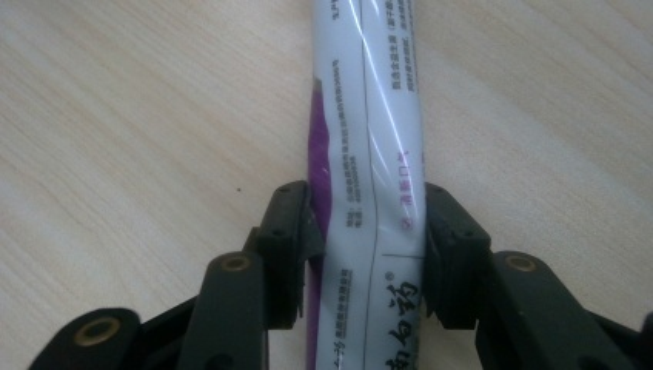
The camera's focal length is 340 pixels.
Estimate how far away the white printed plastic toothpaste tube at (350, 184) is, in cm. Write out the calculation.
Real span ≈ 2.8 cm
Endpoints: (311, 184), (423, 185)
Span in the image = sqrt((423 - 311)^2 + (185 - 184)^2) = 112 px
Distance = focal length * real span / span in the image = 340 * 2.8 / 112 = 8.5 cm
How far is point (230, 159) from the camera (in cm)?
12.4
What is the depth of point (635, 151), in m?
0.108
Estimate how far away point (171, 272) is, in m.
0.125
